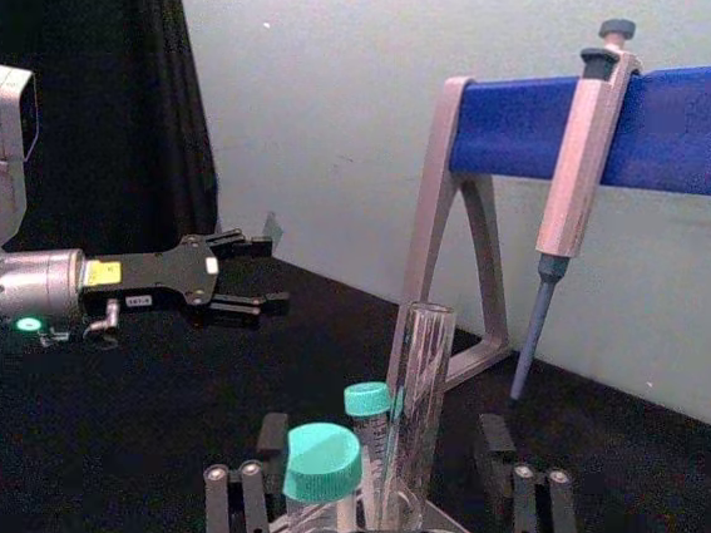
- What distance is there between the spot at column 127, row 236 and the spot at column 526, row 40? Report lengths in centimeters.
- 81.4cm
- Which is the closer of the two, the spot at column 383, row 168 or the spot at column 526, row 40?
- the spot at column 526, row 40
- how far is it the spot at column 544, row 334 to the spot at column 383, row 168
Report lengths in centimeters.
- 28.4cm
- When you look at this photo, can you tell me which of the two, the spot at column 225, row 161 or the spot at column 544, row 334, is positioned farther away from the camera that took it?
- the spot at column 225, row 161
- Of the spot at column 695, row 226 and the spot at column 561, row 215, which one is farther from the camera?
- the spot at column 695, row 226
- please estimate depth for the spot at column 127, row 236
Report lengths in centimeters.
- 97.4cm
